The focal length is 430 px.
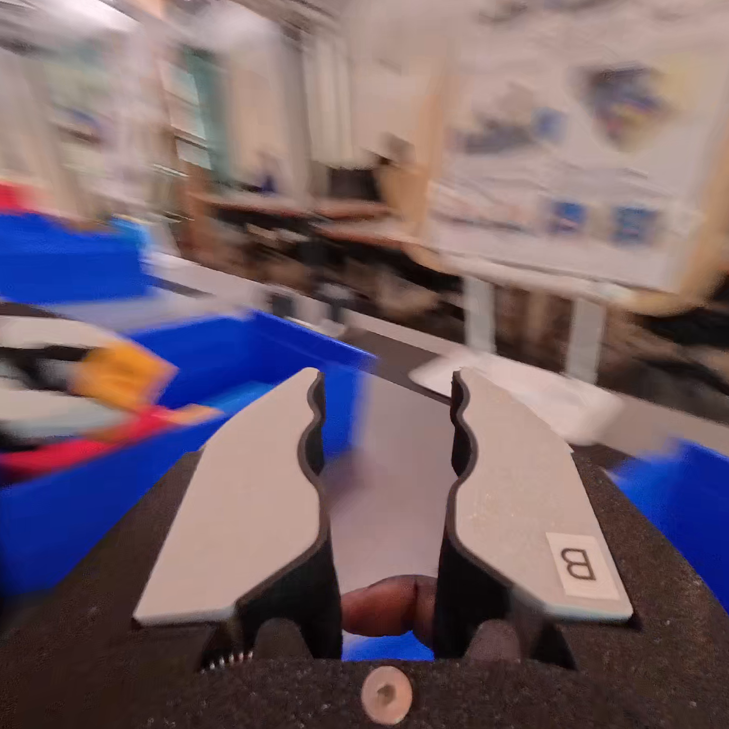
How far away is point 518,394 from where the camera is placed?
533 millimetres

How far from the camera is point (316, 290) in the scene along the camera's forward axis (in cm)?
331.0

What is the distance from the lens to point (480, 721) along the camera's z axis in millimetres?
44

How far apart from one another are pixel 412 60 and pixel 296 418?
6002 mm

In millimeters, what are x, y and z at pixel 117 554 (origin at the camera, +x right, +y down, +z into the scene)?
(-40, 32, 71)

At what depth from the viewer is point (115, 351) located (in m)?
0.28

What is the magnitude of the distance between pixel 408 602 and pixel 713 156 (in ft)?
1.46

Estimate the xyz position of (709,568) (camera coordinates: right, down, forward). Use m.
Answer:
(0.233, 0.138, 0.259)

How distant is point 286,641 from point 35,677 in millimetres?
32

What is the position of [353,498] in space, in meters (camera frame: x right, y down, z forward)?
(-0.008, 0.121, 0.371)

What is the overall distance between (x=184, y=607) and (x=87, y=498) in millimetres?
250

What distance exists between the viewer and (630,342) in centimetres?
273.2

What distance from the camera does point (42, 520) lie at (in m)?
0.25

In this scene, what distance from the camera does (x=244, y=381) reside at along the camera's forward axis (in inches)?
21.72

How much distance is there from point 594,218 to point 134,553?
0.48 meters

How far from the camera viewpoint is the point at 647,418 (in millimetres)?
495

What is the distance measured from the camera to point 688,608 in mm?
57
